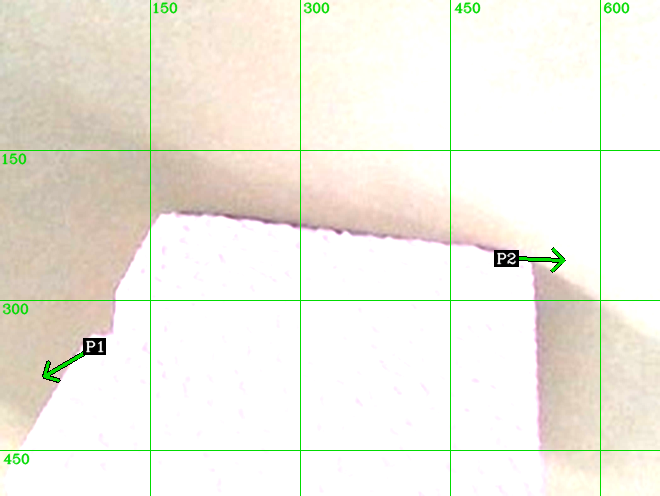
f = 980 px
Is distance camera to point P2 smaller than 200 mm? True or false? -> true
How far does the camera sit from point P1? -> It's 183 mm away.
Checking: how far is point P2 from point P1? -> Somewhere around 97 mm.
